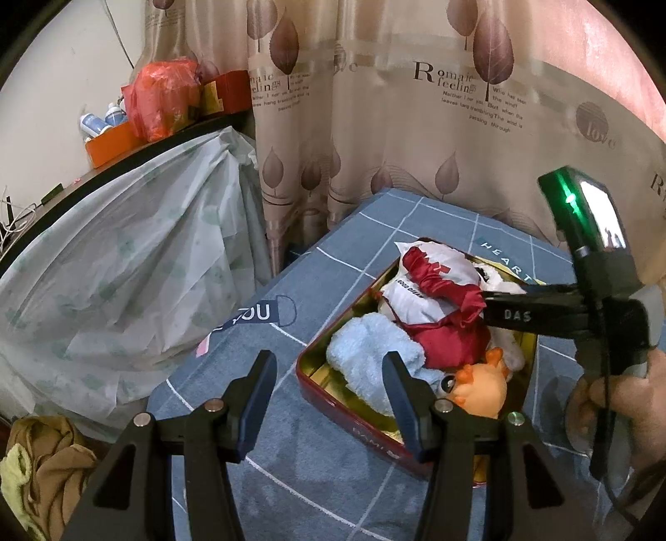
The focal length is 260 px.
How far is it from the spot at <316, 83> over to the spot at <407, 468>? (Unit: cm)
About 66.6 cm.
From where this photo was taken, how far away is the spot at <440, 227>? (Unit: cm)
About 41.1 cm.
I'd like the distance from the camera to the spot at <407, 468>. (Unit: cm)
About 15.6 cm.
If you measured from the camera, would the spot at <316, 83> or the spot at <220, 246> be closer?
The spot at <316, 83>.
Compared with the spot at <459, 409>, is the spot at <276, 239> farther from the camera?
Yes.
Estimate, in the real 3D scene, the distance from the spot at <459, 409> to the spot at <440, 227>. (Unit: cm)
About 40.1 cm.
